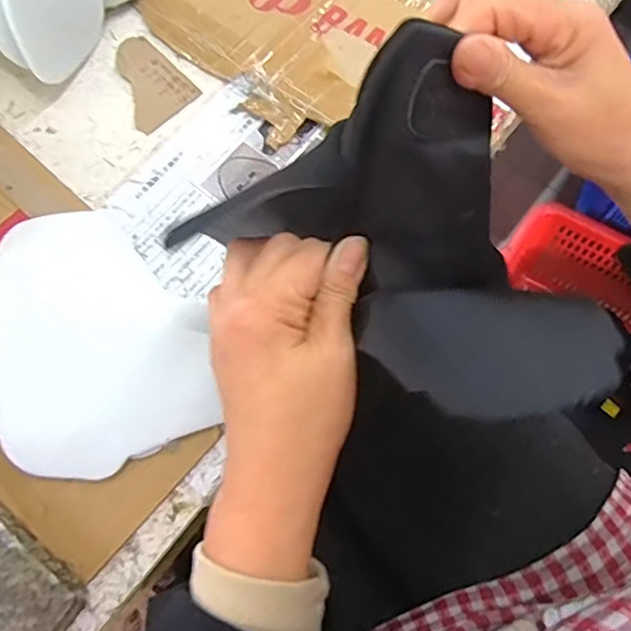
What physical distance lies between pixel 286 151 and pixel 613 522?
37.5 centimetres

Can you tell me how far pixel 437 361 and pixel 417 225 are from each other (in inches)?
2.60

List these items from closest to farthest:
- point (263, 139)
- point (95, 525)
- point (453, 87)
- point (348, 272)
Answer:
point (453, 87), point (348, 272), point (95, 525), point (263, 139)

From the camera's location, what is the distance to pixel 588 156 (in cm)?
26.5

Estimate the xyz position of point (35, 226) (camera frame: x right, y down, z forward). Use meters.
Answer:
(-0.204, -0.068, 0.451)

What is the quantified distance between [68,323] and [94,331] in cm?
1.8

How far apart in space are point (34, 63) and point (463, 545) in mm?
489

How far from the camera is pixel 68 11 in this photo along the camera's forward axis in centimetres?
45.8

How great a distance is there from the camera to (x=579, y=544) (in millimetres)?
431

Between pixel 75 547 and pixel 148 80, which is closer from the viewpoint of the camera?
pixel 75 547

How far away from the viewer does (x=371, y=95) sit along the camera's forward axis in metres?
0.229

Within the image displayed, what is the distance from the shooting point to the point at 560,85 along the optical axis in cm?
24.9

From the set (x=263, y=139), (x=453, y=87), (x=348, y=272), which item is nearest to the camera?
(x=453, y=87)

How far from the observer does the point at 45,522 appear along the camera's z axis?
16.52 inches

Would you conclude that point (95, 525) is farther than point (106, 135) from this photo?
No

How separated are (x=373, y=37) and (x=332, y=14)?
4.6 cm

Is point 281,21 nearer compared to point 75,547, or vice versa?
point 75,547

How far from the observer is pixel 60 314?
1.424 feet

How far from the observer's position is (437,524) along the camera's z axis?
477mm

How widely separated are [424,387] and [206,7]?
43.1 cm

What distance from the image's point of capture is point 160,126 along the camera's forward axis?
491 millimetres

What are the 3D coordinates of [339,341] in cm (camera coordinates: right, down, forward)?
(1.2, 1.1, 27.4)

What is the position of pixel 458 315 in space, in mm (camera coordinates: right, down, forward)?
(64, -1, 263)
